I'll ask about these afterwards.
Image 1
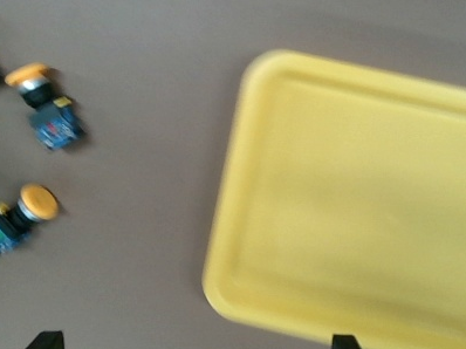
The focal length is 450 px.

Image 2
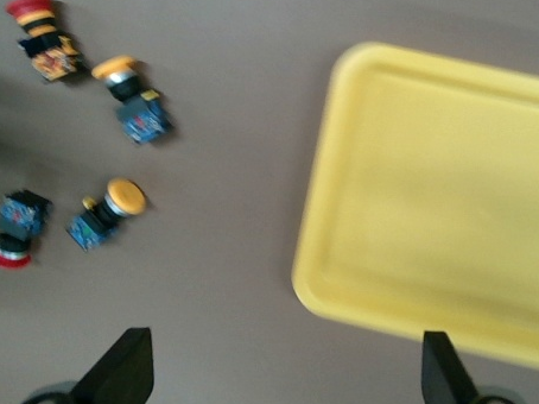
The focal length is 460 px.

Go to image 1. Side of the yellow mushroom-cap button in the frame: left.
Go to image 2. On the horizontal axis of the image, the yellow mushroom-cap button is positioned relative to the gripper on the left.
